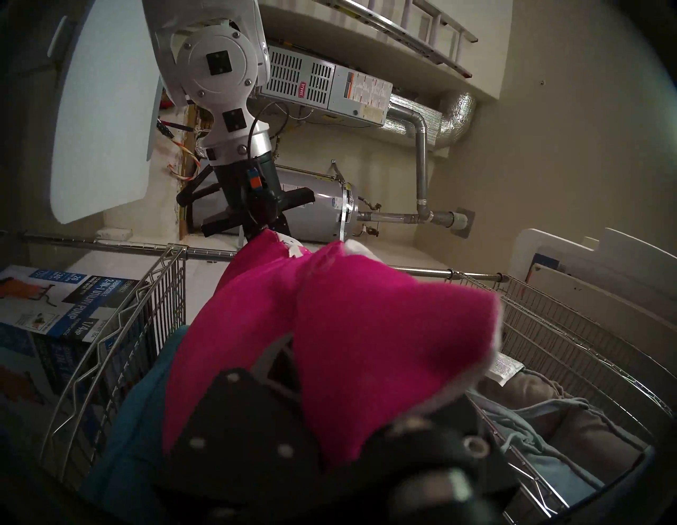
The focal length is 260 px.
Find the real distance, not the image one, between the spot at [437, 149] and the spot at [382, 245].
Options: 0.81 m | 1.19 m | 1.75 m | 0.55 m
1.19 m
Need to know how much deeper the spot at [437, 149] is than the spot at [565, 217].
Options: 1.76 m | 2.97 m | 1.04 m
1.04 m
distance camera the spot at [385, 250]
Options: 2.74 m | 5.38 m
2.74 m
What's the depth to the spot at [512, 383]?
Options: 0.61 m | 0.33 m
0.33 m
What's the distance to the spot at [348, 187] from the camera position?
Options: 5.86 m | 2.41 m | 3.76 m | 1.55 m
2.41 m
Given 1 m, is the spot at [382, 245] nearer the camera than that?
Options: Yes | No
No
